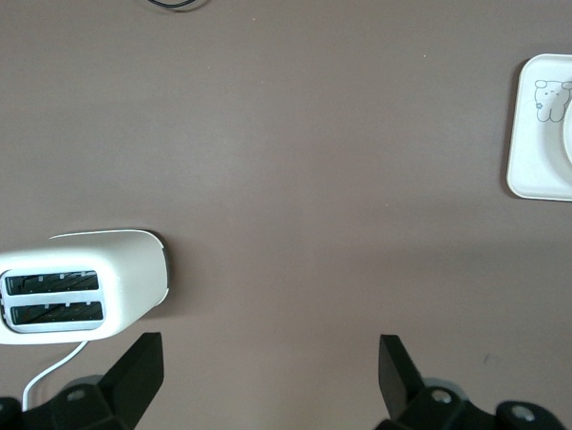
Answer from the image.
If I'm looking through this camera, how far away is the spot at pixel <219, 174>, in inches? Estimated at 24.3 in.
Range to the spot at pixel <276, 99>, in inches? That's 23.5 in.
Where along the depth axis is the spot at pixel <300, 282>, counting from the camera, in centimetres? That's 62.4 cm.
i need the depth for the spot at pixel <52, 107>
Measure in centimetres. Around 62.5 cm.
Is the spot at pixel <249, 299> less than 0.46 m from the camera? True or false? False
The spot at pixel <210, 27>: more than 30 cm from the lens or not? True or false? True
